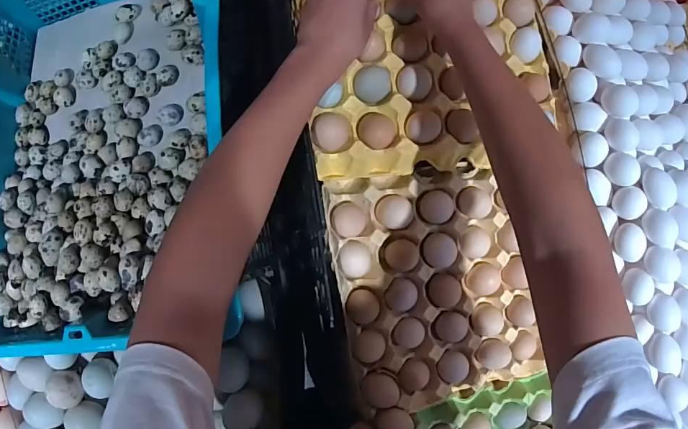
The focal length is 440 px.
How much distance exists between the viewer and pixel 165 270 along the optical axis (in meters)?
0.28

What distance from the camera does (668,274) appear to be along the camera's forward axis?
0.43m

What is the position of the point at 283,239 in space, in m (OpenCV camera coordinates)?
(-0.077, 0.031, 0.567)

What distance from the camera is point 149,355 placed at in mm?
239

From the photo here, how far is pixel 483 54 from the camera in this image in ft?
1.13

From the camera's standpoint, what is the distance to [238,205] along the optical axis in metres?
0.31

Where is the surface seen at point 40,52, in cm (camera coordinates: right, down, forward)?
(-43.0, -24.6, 48.8)

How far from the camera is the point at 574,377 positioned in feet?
0.75

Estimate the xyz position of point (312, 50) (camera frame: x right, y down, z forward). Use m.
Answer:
(-0.028, -0.143, 0.364)

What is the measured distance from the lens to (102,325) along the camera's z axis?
0.39 m

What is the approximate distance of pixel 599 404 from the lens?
0.681ft

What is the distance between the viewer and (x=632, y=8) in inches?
18.12
